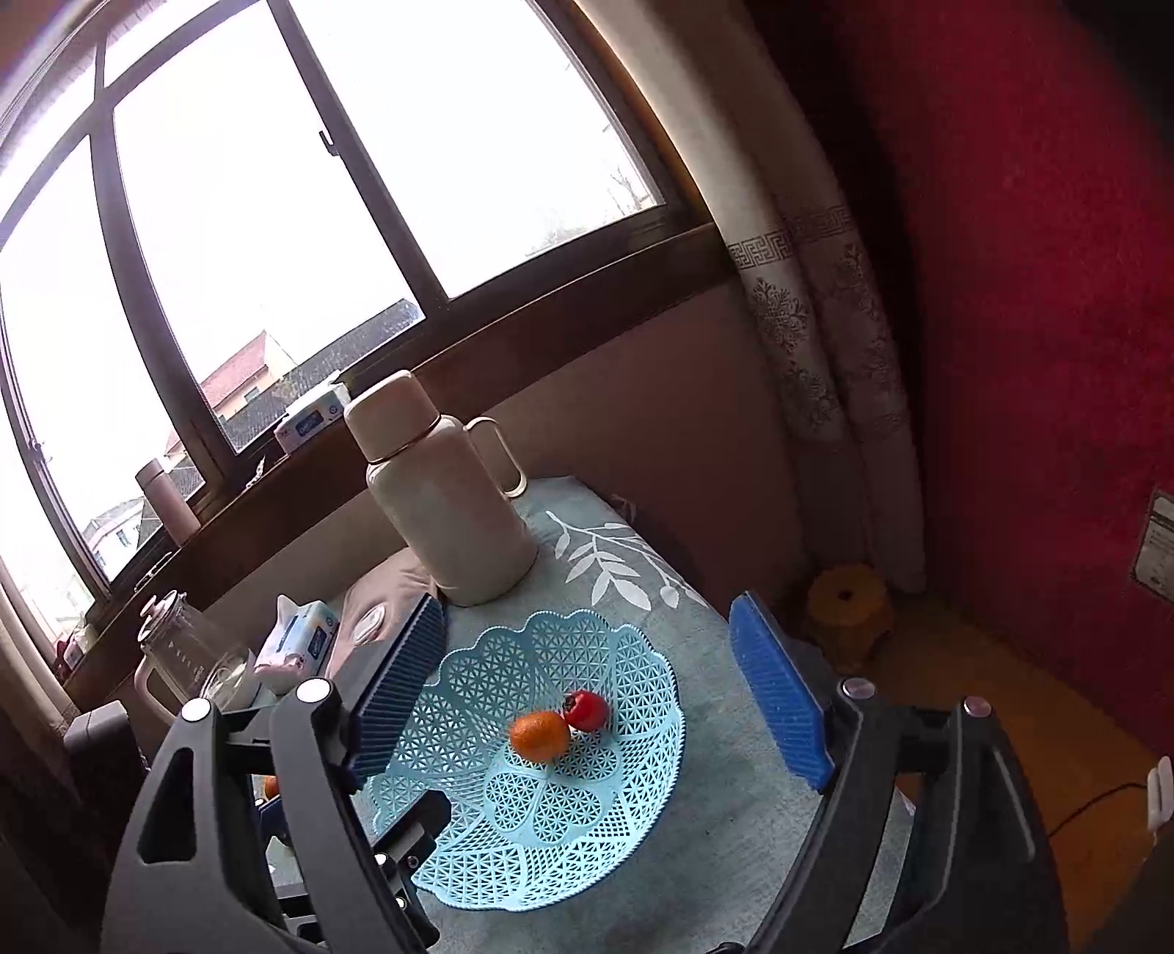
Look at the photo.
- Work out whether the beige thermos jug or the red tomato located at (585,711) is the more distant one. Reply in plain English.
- Between the beige thermos jug and the red tomato located at (585,711), the object deeper in the scene is the beige thermos jug.
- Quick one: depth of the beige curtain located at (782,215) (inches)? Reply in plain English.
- In this image, the depth of the beige curtain located at (782,215) is roughly 23.7 inches.
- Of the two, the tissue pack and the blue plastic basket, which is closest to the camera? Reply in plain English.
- In the comparison between the tissue pack and the blue plastic basket, the closer to the camera is the blue plastic basket.
